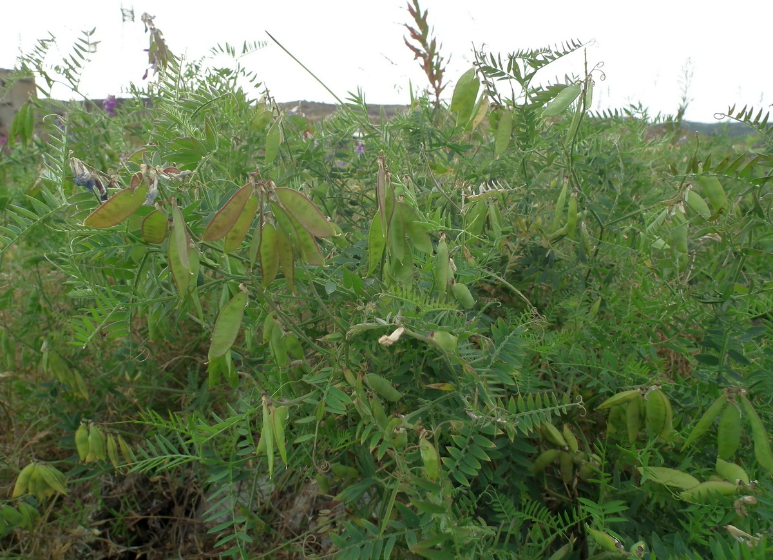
Measured from the camera, the closer of point (523, 129) and the green seed pod at (228, 325) is the green seed pod at (228, 325).
Between point (297, 203) and point (411, 372), the one that lies farther from the camera is point (411, 372).
Point (381, 429) has a depth from the camera of 30 centimeters.
